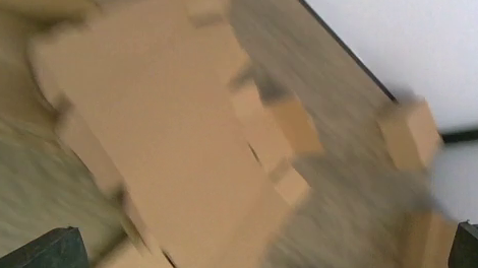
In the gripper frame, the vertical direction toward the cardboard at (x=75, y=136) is down.
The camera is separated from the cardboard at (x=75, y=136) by 0.309 meters.
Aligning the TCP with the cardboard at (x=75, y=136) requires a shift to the left.
